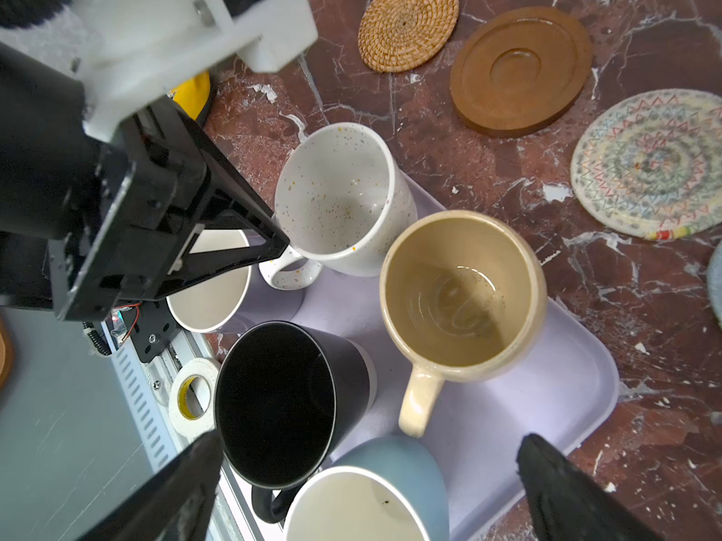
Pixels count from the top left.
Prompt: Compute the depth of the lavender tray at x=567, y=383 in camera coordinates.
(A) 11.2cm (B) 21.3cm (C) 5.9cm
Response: B

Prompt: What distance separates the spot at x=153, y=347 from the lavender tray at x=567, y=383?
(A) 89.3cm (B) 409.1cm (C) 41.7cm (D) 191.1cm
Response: C

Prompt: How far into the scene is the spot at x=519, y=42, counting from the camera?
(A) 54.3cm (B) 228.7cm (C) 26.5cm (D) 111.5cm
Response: C

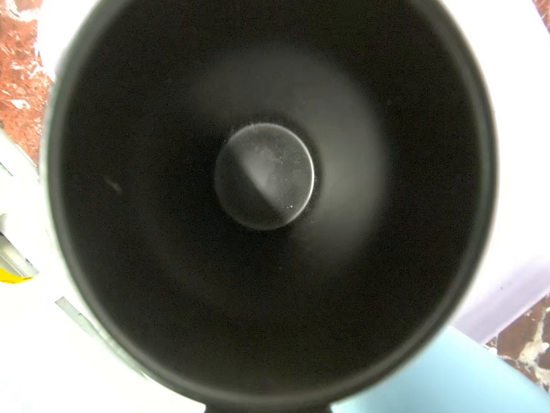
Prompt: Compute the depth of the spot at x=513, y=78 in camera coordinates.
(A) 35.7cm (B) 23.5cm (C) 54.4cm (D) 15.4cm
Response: D

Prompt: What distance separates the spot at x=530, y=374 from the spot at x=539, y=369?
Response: 0.7cm

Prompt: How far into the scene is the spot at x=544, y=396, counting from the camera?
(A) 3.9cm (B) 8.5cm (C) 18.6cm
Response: B

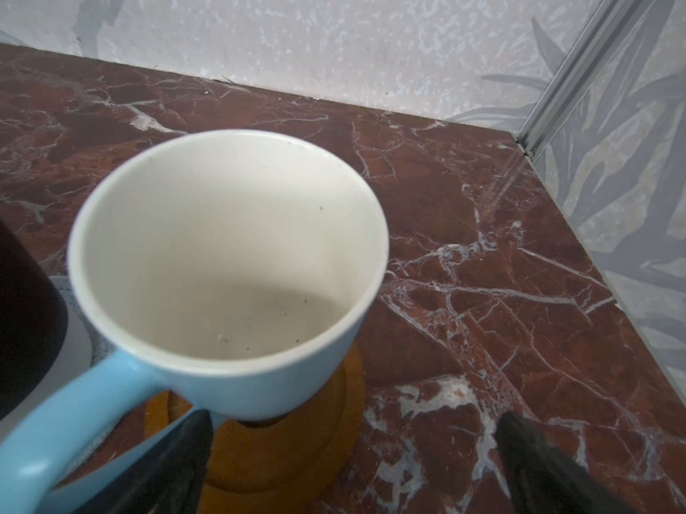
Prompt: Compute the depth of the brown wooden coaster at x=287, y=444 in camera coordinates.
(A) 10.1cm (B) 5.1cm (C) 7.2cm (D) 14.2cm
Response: D

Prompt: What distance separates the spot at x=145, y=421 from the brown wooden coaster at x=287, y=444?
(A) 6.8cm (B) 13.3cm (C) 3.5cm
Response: A

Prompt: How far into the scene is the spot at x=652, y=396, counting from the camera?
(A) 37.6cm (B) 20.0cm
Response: B

